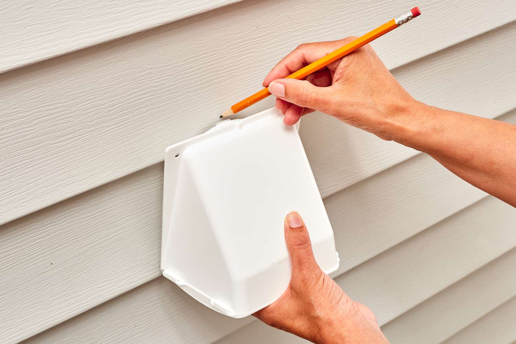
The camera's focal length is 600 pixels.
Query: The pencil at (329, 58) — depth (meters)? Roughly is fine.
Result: 0.49 m
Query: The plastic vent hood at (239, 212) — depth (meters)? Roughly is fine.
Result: 0.48 m
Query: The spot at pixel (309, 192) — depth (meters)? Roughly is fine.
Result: 0.52 m
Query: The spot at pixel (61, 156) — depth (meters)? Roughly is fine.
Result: 0.46 m
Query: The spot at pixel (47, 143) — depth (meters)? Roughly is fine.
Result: 0.46 m
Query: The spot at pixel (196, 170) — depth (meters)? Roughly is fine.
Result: 0.47 m
